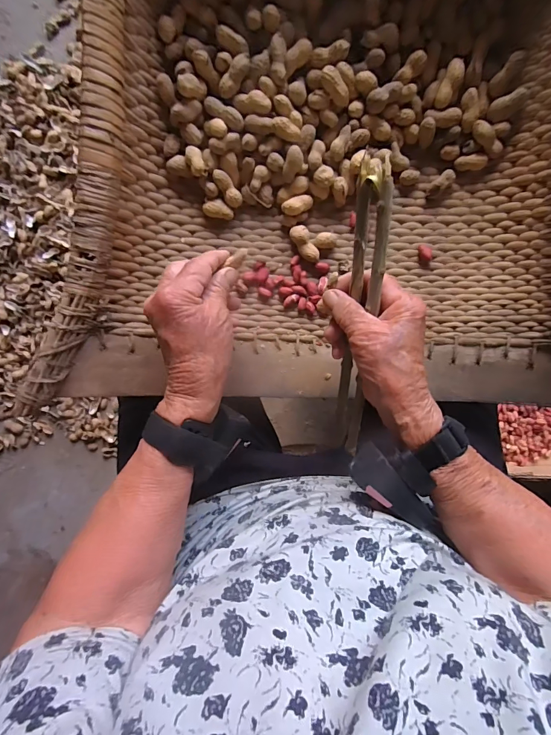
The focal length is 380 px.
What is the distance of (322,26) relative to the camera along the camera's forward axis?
1.174ft

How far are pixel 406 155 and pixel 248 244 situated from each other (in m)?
0.18

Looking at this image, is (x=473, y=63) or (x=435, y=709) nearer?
(x=435, y=709)

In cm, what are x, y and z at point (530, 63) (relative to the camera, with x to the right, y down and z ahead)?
(22.0, -26.1, 33.6)

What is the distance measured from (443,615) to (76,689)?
20.4 cm

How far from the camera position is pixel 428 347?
0.39 m

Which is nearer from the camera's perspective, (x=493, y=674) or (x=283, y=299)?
(x=493, y=674)

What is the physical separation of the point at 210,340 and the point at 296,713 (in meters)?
0.23

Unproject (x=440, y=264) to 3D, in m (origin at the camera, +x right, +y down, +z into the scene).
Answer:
(0.170, -0.105, 0.392)

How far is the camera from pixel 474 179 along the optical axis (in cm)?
38.2

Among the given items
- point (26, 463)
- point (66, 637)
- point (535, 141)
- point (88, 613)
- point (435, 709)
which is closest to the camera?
point (435, 709)

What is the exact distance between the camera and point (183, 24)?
34.7cm

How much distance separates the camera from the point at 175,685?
18.3 cm

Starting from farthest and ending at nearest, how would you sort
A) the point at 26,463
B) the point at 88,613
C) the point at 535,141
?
the point at 26,463
the point at 535,141
the point at 88,613

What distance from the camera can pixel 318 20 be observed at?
35.7cm

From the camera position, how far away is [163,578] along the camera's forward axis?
0.942ft

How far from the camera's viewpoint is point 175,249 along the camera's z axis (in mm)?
384

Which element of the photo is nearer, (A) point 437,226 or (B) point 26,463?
(A) point 437,226

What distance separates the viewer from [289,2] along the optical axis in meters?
0.35

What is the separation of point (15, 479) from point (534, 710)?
86.6 cm

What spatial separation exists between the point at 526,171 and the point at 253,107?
25.6cm

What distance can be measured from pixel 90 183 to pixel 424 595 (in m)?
0.37

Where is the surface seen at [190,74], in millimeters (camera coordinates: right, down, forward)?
(-72, -248, 340)
